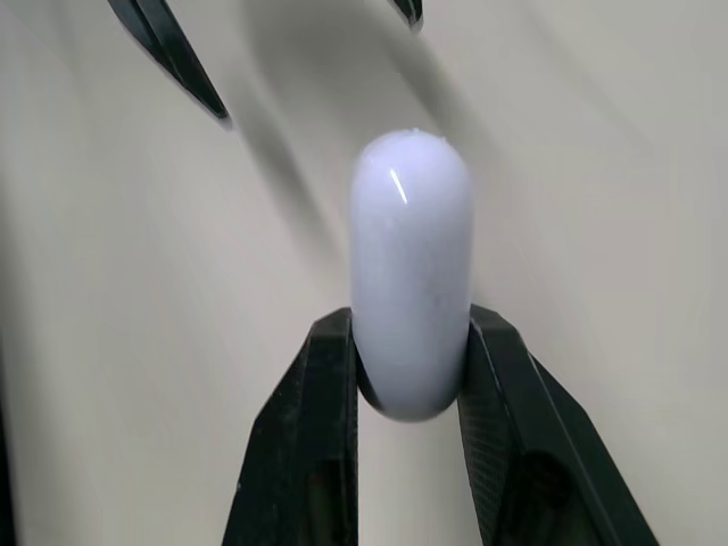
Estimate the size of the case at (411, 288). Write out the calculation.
Physical size ≈ 4.9 cm
Endpoints: (411, 130), (411, 421)
Size in pixels = 421 − 130 = 291 px
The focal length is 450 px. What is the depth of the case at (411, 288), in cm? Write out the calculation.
Distance = focal length × physical size / size in pixels = 450 × 4.9 / 291 = 7.6 cm
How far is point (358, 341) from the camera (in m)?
0.077
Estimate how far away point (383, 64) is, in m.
0.234
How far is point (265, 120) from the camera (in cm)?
22.7
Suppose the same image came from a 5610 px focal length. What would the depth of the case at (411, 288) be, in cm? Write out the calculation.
Distance = focal length × physical size / size in pixels = 5610 × 4.9 / 291 = 94.5 cm
